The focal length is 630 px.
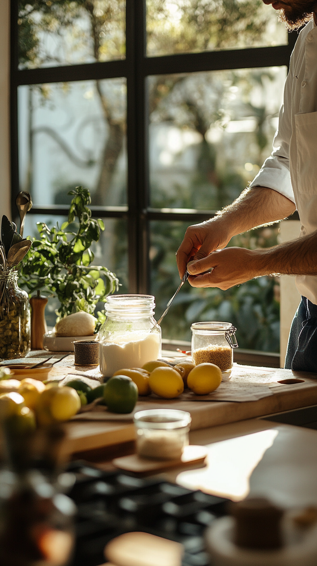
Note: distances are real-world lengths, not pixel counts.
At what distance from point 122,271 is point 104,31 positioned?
1279 millimetres

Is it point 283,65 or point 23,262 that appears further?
point 283,65

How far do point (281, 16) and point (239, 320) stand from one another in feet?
5.50

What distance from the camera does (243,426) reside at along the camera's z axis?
3.94 feet

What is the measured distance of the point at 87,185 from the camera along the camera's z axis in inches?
139

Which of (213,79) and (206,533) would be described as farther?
(213,79)

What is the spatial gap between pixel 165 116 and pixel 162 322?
1.07 m

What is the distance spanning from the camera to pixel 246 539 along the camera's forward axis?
0.51m

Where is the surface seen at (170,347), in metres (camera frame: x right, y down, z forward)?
(0.06, 0.34, 3.30)

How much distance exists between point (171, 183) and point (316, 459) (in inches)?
95.9

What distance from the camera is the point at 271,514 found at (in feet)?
1.67

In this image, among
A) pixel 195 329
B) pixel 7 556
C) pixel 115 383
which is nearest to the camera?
pixel 7 556

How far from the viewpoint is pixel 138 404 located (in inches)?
49.7

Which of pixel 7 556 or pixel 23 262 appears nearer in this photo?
pixel 7 556

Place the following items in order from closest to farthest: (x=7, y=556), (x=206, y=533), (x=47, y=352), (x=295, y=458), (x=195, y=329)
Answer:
(x=7, y=556)
(x=206, y=533)
(x=295, y=458)
(x=195, y=329)
(x=47, y=352)

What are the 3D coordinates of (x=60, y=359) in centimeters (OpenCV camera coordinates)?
(-27, 21, 176)

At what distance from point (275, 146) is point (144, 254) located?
4.87ft

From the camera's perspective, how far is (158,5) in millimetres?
3199

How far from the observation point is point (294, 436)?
1103mm

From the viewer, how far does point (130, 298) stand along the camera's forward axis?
159 centimetres

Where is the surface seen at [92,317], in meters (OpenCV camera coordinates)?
(-0.20, 0.11, 1.95)

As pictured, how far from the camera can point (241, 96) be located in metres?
3.00

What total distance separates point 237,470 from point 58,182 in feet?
9.65
